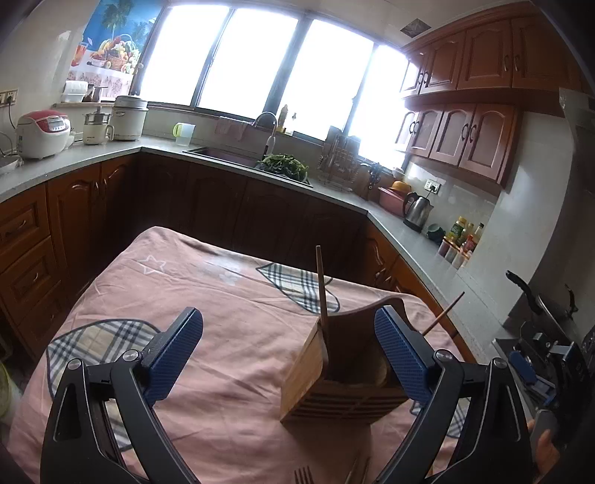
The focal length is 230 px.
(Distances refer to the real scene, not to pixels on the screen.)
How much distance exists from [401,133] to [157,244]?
72.78 inches

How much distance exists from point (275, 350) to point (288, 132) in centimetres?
166.7

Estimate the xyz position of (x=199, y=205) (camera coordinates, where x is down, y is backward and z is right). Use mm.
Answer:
(-227, -1276, -513)

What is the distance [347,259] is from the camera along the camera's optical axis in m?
1.374

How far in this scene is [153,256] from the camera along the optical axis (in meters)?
0.411

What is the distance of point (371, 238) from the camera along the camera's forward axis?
1165 mm

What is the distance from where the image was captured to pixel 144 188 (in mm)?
1204

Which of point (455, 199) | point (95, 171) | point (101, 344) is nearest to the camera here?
point (101, 344)

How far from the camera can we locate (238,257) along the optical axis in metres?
0.525

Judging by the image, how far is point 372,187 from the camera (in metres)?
1.605

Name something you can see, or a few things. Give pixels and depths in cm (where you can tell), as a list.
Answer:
- rice cooker (43, 134)
- kettle (417, 212): 131.8 cm
- pink cloth-covered table (231, 298): 40.0 cm
- wooden utensil holder (335, 384): 18.3 cm

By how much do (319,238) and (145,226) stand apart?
1134mm

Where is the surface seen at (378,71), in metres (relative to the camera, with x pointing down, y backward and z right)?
(-1.556, -1.514, 0.831)

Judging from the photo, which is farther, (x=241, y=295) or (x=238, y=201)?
(x=238, y=201)

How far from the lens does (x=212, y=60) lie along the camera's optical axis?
1444mm

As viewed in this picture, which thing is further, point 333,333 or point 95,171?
point 95,171

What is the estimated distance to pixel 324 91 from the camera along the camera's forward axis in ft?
5.323

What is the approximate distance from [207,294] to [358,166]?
1.500 meters
